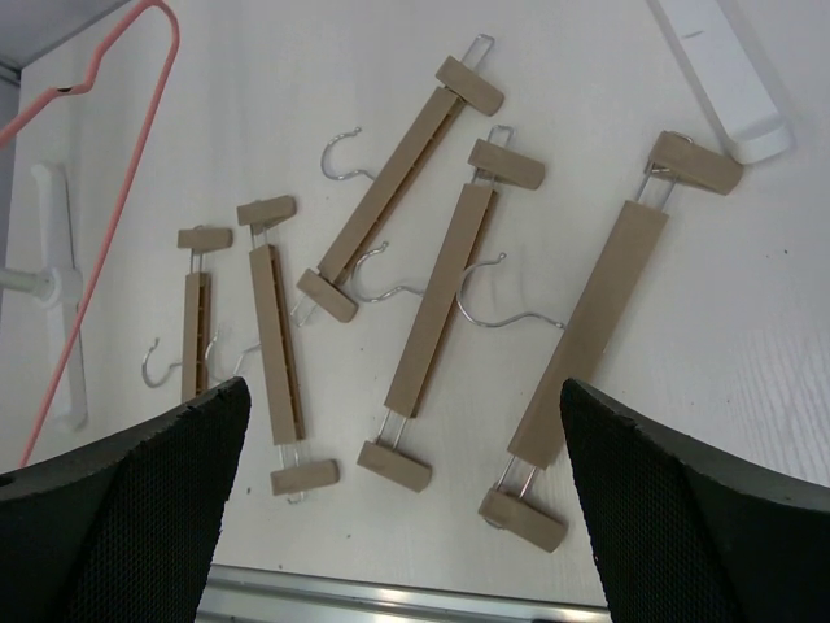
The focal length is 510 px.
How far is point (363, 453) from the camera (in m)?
0.40
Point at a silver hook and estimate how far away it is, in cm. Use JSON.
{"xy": [346, 135], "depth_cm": 47.5}
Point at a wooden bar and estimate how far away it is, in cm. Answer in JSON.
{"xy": [537, 440], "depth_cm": 34.4}
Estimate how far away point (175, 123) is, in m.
0.60
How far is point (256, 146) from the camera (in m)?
0.53
